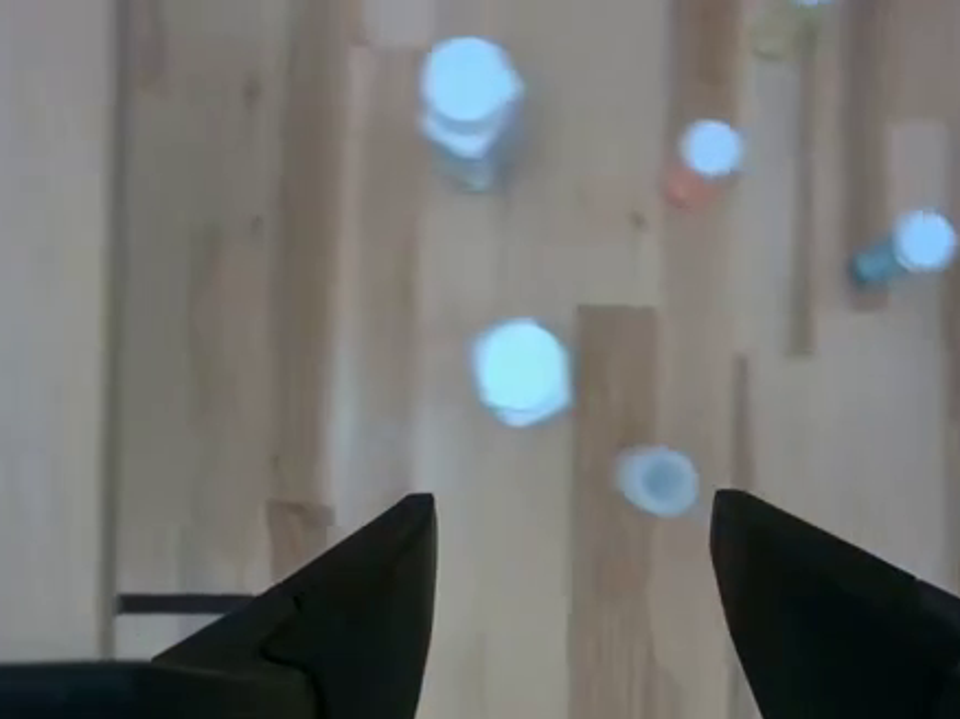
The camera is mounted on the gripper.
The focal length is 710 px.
> quick check: the white bottle at pixel (470, 84) left or right of the tool tip
Left.
> What is the depth value of the white bottle at pixel (470, 84)? A rough figure will do.
Roughly 32 cm.
